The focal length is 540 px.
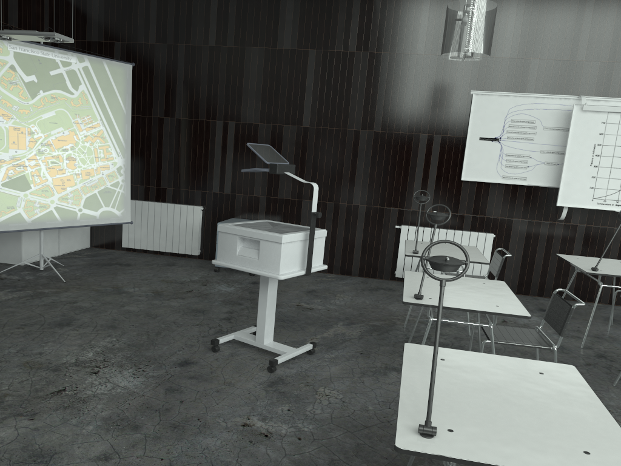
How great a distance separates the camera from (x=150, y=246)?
6912 mm

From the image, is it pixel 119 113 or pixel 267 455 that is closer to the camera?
pixel 267 455

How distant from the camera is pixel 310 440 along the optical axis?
109 inches

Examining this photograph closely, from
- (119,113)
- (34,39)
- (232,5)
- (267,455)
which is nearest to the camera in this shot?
(267,455)

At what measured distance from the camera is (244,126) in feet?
21.5

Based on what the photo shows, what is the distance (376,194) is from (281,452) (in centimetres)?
413

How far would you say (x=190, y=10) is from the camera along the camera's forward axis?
6521 mm

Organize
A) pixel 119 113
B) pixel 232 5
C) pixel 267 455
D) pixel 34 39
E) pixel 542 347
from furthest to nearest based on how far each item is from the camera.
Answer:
pixel 232 5, pixel 119 113, pixel 34 39, pixel 542 347, pixel 267 455

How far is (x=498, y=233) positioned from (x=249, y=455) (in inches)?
176

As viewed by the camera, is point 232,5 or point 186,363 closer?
point 186,363

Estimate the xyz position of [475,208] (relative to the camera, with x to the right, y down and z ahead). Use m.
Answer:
(1.89, -0.28, 6.18)

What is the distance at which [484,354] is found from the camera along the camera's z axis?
230cm

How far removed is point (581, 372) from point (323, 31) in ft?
14.7

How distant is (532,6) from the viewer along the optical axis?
583 centimetres

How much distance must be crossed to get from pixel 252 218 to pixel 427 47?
113 inches

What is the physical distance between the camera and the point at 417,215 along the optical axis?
6.31 m

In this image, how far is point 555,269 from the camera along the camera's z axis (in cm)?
613

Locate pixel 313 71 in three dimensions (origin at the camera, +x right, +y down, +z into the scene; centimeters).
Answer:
(3, -190, 633)

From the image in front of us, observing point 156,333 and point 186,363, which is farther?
point 156,333

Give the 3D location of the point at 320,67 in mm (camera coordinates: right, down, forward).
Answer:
(117, -1946, 6311)

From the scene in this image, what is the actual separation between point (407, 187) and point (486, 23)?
2587 millimetres

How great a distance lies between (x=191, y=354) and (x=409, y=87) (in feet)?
13.1

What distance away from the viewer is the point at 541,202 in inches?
238
